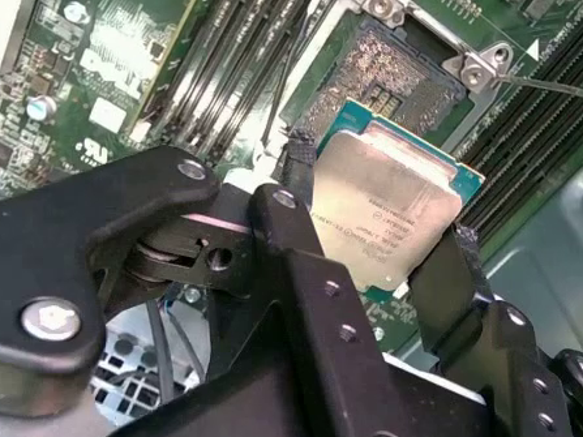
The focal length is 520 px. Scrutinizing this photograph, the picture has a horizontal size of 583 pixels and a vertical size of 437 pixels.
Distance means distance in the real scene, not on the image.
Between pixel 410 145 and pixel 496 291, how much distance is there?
0.125 meters

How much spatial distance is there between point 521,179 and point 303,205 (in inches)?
5.95

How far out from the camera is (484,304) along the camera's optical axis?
4.79 inches

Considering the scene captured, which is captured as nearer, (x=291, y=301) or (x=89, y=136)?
(x=291, y=301)

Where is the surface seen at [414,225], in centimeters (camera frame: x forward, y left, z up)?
(14.5, -3.5, -0.2)

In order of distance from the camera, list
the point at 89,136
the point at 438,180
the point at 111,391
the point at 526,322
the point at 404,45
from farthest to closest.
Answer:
the point at 111,391 > the point at 89,136 > the point at 404,45 > the point at 438,180 > the point at 526,322

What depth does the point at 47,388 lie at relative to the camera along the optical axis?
0.195ft

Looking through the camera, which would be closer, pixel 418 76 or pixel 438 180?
pixel 438 180

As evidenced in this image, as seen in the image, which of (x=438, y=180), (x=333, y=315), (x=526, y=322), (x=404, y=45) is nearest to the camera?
(x=333, y=315)

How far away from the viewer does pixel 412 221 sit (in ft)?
0.474

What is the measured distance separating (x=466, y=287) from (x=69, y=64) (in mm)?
186

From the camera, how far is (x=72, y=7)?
21.2 cm

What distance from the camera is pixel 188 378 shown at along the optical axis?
0.319 metres

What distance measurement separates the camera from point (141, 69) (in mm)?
223

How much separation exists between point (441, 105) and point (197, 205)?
0.477 feet

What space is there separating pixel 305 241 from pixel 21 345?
0.054m

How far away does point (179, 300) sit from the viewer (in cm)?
27.7

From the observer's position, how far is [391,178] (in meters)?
0.139

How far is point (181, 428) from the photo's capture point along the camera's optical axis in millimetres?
59

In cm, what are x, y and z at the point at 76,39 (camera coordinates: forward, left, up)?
(22.0, 8.7, 7.2)

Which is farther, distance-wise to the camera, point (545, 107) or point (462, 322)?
point (545, 107)

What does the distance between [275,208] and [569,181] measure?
0.176m

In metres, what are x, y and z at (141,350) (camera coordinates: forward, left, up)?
(0.312, 0.089, -0.079)
